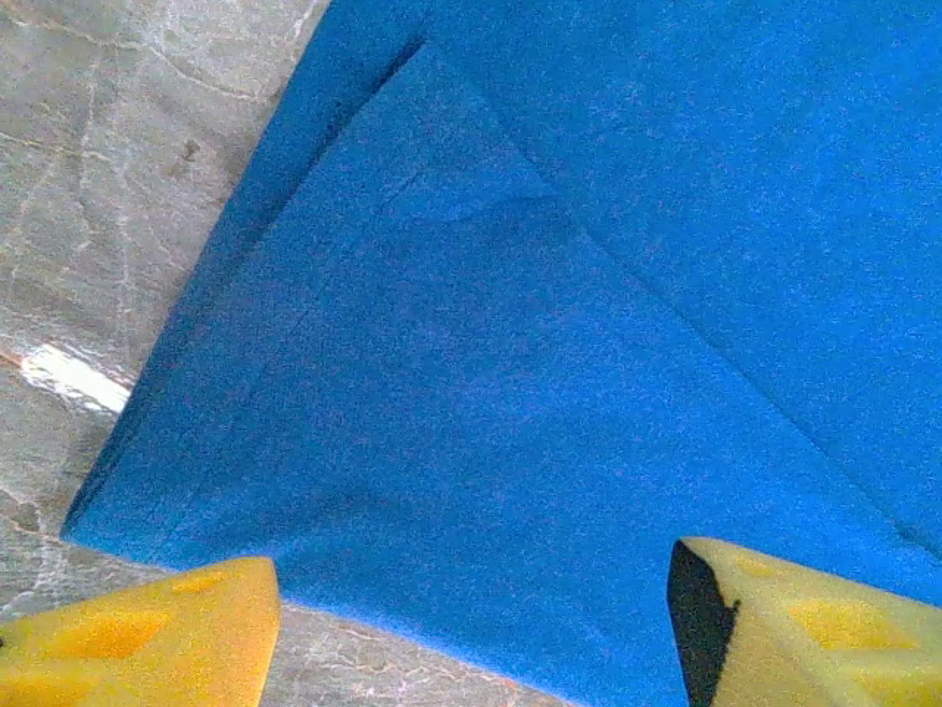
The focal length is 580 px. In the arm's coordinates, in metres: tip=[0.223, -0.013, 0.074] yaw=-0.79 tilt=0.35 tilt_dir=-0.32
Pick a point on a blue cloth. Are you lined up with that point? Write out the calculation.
Blue cloth: pixel (564, 290)
Where the gripper would land: (396, 421)
Error right in the picture ≈ 0.047 m
Error up in the picture ≈ 0.031 m
Picture right, in the arm's axes = (cos(yaw), sin(yaw)) = (cos(-0.79), sin(-0.79)) = (0.704, -0.710)
Picture up, in the arm's axes = (-sin(yaw), cos(yaw)) = (0.710, 0.704)
Move = error right × picture right + error up × picture up = 0.047 × (0.704, -0.710) + 0.031 × (0.710, 0.704) = (0.055, -0.012) m
New position = tip + move = (0.223, -0.013) + (0.055, -0.012) = (0.278, -0.025) m
Length of the move = √(0.055² + (-0.012)²) = 0.056 m
Lined up (within 0.02 m)? 0.056 ≥ 0.02, so no
